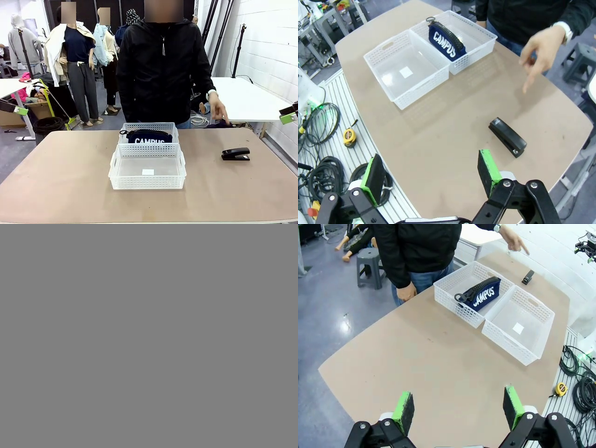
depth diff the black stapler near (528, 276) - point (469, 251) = -149.7 cm
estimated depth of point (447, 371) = 46.2 cm
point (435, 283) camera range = 55.5 cm
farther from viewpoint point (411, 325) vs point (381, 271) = point (381, 271)
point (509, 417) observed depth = 11.6 cm
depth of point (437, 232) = 53.7 cm
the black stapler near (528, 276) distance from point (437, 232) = 53.8 cm
